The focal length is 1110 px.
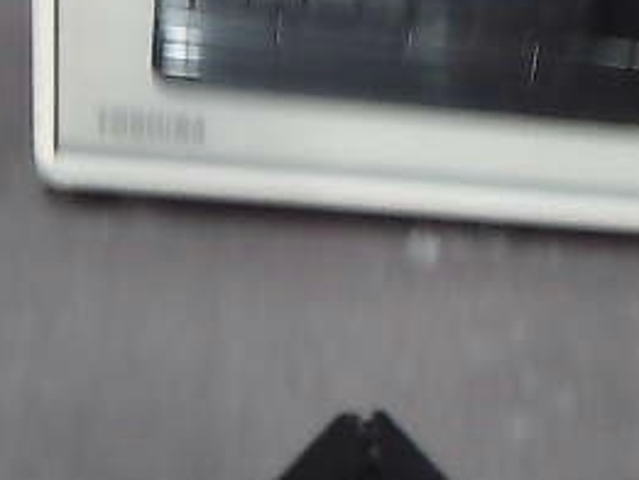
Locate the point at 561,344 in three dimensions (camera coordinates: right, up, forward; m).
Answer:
(0.097, -0.042, 0.443)

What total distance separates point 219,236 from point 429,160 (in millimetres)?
93

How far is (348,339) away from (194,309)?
0.197ft

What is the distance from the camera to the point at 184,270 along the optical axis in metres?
0.443

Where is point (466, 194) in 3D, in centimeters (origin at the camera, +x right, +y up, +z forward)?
(6.1, 1.9, 45.9)

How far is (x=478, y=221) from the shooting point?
1.636ft

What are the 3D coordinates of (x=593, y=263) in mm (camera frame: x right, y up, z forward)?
(122, -10, 489)

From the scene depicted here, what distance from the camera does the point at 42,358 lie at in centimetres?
39.5

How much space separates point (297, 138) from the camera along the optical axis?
43.9 centimetres

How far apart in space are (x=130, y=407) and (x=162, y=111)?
0.115 meters

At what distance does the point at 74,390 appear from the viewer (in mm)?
386

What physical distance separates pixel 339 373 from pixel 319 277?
5.4 cm

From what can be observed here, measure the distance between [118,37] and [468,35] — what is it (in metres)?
0.132

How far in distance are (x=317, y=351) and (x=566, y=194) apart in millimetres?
131

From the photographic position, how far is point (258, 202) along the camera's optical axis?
0.484 m

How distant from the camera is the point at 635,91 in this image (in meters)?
0.441

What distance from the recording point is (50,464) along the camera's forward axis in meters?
0.361

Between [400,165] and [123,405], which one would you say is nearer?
[123,405]

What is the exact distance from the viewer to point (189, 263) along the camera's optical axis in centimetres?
44.7
